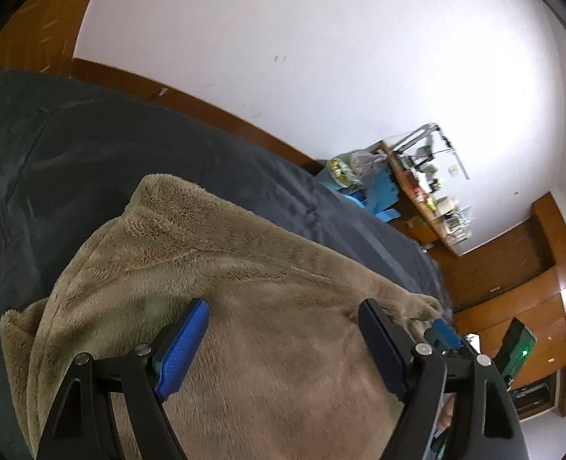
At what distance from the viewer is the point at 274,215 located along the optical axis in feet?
1.027

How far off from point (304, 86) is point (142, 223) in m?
1.306

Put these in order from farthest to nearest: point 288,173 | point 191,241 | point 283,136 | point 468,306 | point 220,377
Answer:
point 468,306
point 283,136
point 288,173
point 191,241
point 220,377

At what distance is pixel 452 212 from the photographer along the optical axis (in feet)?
5.998

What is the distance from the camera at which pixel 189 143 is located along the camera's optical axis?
0.870 feet

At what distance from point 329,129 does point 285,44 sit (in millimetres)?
632

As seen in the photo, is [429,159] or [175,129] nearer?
[175,129]

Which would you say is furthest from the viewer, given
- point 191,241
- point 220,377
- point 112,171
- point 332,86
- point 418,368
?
point 332,86

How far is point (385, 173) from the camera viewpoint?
1.424 metres

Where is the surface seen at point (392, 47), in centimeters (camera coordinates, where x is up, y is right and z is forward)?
(98.5, 57.7, 83.5)

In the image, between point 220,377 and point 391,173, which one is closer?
point 220,377

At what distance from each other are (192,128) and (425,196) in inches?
62.20

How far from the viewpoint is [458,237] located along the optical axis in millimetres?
1993

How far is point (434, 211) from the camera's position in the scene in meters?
1.656

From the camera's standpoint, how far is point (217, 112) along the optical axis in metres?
1.299

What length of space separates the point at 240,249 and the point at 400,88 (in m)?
1.442

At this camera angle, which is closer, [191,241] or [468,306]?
[191,241]

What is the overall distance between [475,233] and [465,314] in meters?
1.189

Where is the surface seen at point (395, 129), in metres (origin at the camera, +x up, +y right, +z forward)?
(0.682, 0.756, 1.313)

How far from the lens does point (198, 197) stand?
0.130 metres

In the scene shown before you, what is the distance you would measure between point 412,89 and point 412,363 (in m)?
1.517

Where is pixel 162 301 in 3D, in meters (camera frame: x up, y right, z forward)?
(-0.036, -0.062, 0.102)

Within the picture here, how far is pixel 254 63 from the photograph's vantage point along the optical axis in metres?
0.995
